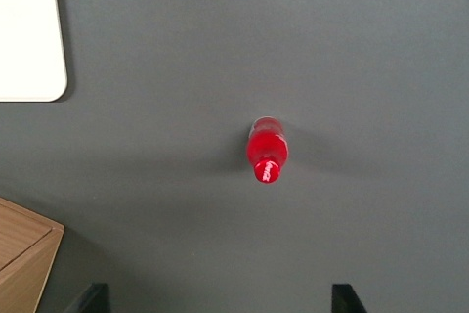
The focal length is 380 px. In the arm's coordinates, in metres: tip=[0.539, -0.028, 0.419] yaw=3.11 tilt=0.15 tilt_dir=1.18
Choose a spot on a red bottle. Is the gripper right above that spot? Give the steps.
Red bottle: pixel (267, 150)
Going straight down, the gripper lands at: (249, 119)
Gap right in the picture ≈ 0.024 m
Gap up in the picture ≈ -0.011 m
Picture right, in the arm's axes = (cos(yaw), sin(yaw)) = (cos(3.11), sin(3.11)) = (-1.000, 0.032)
Picture up, in the arm's axes = (-sin(yaw), cos(yaw)) = (-0.032, -1.000)
Move = gap right × picture right + gap up × picture up = 0.024 × (-1.000, 0.032) + (-0.011) × (-0.032, -1.000) = (-0.024, 0.012) m
Target = tip + move = (0.539, -0.028) + (-0.024, 0.012) = (0.515, -0.016) m
Length of the move = √((-0.024)² + 0.012²) = 0.027 m
Lined up (within 0.02 m)? 0.027 ≥ 0.02, so no
